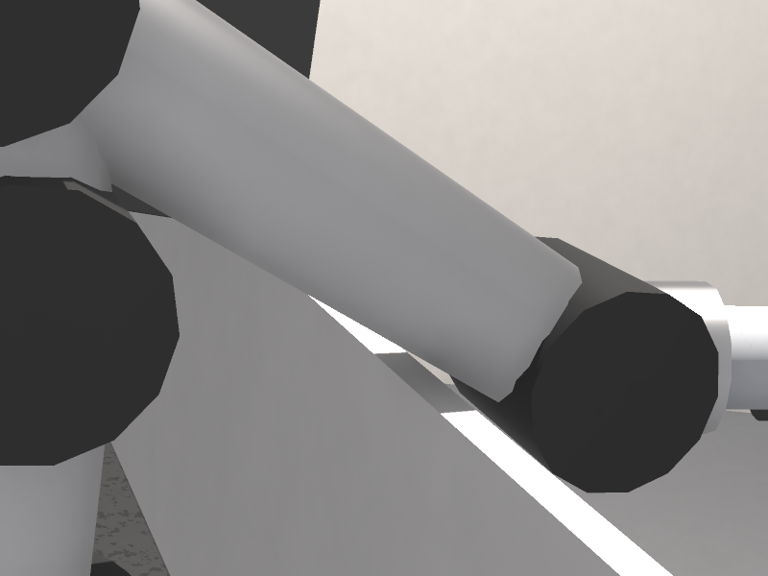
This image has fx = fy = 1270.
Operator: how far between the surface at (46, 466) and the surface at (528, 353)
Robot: They're about 8.9 inches apart.
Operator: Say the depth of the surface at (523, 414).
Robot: About 23.4 inches.
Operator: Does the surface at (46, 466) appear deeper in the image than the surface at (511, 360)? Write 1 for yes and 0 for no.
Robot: 0
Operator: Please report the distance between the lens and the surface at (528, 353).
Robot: It's 23.1 inches away.
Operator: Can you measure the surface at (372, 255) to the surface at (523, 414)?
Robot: Approximately 4.8 inches.
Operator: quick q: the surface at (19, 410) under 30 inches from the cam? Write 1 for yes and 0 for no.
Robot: 1
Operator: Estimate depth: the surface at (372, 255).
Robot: It's about 20.7 inches away.
